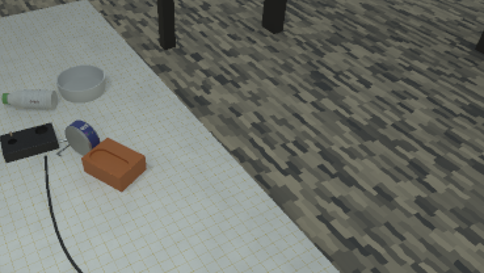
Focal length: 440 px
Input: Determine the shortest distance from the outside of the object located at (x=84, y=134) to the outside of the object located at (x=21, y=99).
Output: Approx. 14 centimetres
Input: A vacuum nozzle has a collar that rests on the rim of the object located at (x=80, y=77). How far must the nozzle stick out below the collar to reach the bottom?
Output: Approx. 4 centimetres
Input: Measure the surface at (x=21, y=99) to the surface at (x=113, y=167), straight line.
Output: Approx. 37 centimetres
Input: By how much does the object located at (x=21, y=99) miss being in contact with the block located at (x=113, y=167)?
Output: Approx. 23 centimetres
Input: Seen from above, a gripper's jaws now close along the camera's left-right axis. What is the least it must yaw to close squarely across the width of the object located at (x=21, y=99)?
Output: Approx. 85°
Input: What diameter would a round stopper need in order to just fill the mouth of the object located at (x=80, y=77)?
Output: Approx. 13 centimetres
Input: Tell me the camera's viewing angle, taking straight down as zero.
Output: Approx. 50°
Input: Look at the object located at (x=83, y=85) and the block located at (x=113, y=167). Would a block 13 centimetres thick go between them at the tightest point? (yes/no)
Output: Yes
